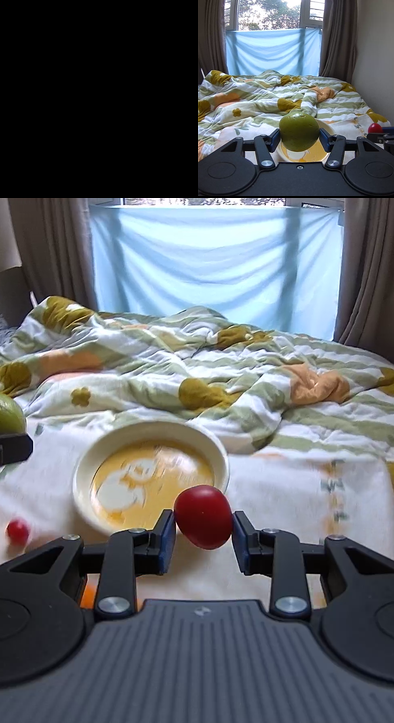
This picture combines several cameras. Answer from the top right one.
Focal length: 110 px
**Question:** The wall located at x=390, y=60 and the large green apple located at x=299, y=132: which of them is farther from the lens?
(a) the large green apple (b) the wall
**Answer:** b

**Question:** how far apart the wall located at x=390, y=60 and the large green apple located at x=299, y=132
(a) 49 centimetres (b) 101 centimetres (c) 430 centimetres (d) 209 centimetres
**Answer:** b

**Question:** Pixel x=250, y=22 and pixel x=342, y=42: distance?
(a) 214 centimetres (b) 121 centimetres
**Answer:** b

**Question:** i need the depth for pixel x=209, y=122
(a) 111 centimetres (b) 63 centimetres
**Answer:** b

